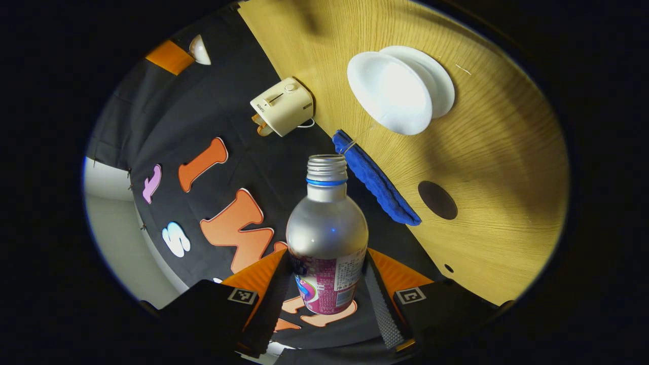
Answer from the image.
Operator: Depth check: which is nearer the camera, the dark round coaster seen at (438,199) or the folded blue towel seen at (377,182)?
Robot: the dark round coaster
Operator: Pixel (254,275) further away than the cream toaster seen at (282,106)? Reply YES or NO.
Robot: NO
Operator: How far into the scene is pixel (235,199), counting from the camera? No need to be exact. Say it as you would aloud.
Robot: five hundred thirty-nine millimetres
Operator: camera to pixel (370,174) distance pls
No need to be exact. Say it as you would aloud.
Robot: four hundred fifteen millimetres
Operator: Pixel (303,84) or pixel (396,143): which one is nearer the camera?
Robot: pixel (396,143)
